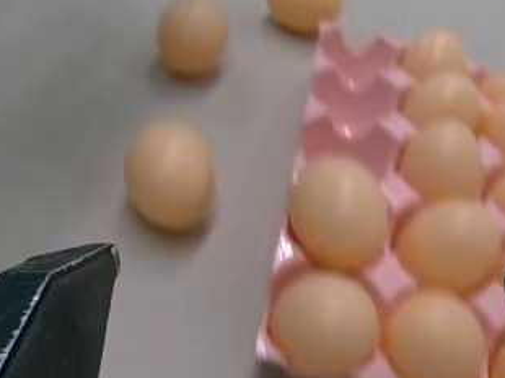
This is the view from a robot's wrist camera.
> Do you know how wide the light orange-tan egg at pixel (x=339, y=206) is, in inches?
approx. 1.6 in
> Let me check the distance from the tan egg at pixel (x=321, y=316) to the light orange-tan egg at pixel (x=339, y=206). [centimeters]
approx. 4.9 cm
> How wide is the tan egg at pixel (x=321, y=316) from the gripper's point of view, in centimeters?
approx. 3.8 cm
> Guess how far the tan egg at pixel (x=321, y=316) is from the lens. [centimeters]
approx. 22.8 cm
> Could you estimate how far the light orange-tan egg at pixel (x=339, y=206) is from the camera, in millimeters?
approx. 255 mm
